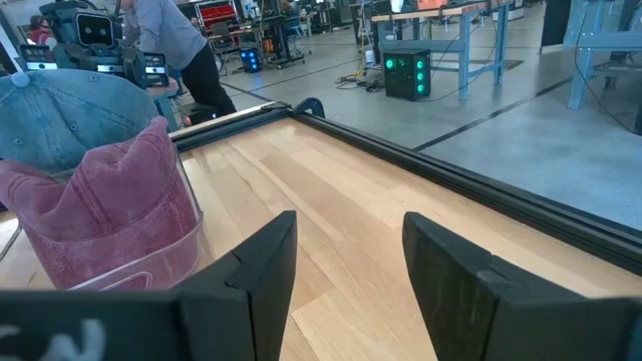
Prompt: Let me know the depth of pixel <366, 110>. [centimetres] Reply in plain English.
Response: Along the camera's viewing axis, pixel <366, 110> is 338 cm out.

Prompt: camera to pixel <192, 40> distance pls
[centimetres] Reply in plain English.
Response: The z-distance from the camera to pixel <192, 40> is 241 cm.

Prompt: Any idea how far pixel <572, 169> is from pixel <366, 110>? [centimetres] Reply in plain English.
Response: The direct distance between pixel <572, 169> and pixel <366, 110> works out to 192 cm.

Prompt: What's the camera's distance to pixel <330, 193>? [centimetres] Reply in plain English.
Response: The range from the camera to pixel <330, 193> is 44 cm.

Prompt: How far is pixel <330, 193> to pixel <204, 238>? [centimetres] Reply in plain English.
Response: Measured in 3D, the distance from pixel <330, 193> to pixel <204, 238> is 17 cm.

Prompt: Which one's nearer, pixel <71, 132> or pixel <204, 238>? Reply in plain English.
Response: Between pixel <71, 132> and pixel <204, 238>, the lens is nearest to pixel <71, 132>.

Prompt: From the camera, how far is pixel <414, 70>? [centimetres] Reply in plain English.
Response: From the viewpoint of this photo, pixel <414, 70> is 324 cm away.

Prompt: Along the viewing direction, how far away is pixel <572, 169>? [centimetres] Reply in plain English.
Response: Pixel <572, 169> appears at a camera distance of 185 cm.

